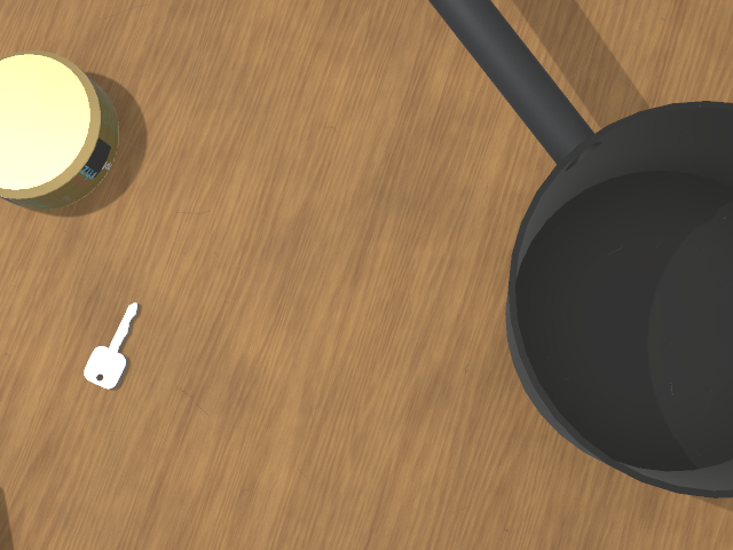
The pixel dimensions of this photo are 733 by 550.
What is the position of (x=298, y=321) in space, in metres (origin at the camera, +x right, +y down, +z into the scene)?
(-0.037, 0.026, 0.486)

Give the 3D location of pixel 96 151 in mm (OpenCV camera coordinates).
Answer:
(-148, -67, 487)

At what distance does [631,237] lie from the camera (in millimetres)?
468

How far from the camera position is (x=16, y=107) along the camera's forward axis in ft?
1.60

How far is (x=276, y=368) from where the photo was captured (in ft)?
1.58

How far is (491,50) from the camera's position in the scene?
390 millimetres

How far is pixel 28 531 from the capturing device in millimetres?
485

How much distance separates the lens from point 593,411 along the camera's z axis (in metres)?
0.46

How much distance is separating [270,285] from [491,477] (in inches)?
6.23

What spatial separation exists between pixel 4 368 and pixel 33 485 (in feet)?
0.22

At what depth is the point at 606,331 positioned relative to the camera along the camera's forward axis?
462mm

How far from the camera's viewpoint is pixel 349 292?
48.5 centimetres

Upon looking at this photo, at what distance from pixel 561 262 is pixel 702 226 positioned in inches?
3.02

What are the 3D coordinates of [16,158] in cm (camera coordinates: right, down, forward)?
(-19.0, -6.3, 48.3)

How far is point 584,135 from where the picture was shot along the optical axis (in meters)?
0.39

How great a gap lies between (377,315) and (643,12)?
226 millimetres
